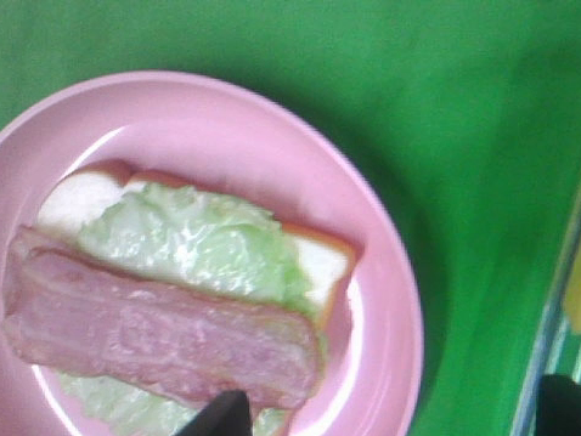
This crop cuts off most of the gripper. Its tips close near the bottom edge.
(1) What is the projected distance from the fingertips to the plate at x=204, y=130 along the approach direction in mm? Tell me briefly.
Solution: Around 162mm to go.
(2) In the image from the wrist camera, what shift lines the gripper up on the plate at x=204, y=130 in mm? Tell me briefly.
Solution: You'd go 71mm left and 35mm up.
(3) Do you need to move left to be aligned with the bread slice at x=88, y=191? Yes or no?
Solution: Yes.
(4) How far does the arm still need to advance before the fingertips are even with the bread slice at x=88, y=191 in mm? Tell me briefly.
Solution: The bread slice at x=88, y=191 is 147mm ahead.
